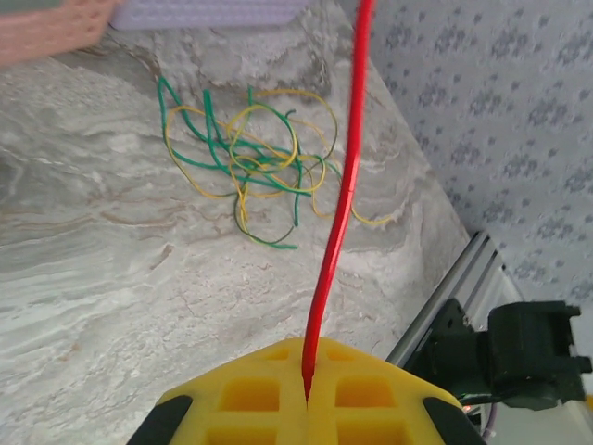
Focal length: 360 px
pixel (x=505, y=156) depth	583mm.
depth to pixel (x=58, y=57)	264mm.
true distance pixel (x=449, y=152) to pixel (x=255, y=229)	450mm.
